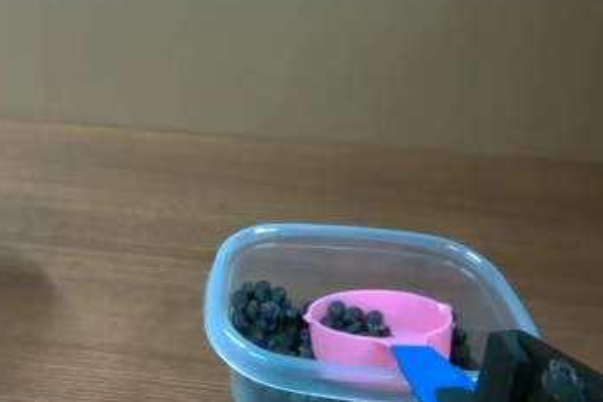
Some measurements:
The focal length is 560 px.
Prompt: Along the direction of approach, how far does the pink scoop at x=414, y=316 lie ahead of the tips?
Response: 17.9 centimeters from the fingertips.

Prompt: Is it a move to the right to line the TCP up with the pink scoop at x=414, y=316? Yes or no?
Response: Yes.

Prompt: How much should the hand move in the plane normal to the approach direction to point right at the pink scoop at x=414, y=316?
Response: Move the gripper 10.8 centimeters to the right and 14.7 centimeters down.

